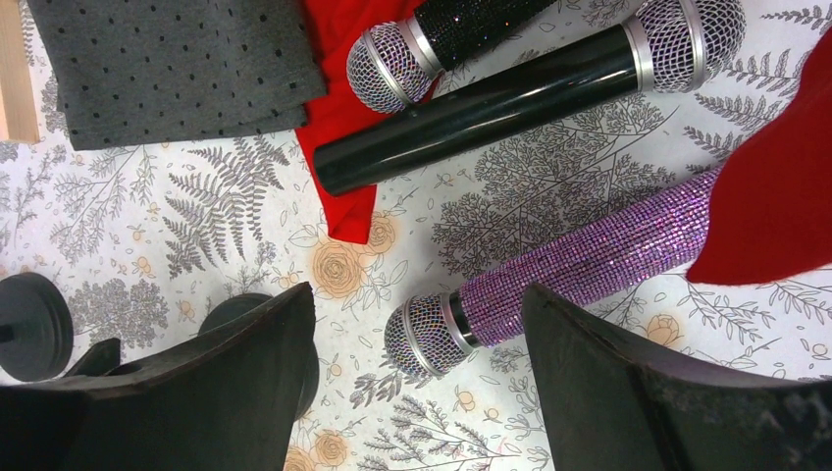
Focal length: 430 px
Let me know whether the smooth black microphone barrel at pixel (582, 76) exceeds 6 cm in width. No.
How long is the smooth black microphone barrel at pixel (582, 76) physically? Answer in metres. 0.18 m.
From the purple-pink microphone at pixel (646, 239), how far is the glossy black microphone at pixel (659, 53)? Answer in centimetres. 9 cm.
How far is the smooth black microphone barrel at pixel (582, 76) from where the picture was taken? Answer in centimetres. 21 cm.
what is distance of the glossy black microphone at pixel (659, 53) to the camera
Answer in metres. 0.19 m.
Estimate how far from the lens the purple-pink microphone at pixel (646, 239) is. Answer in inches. 8 in.
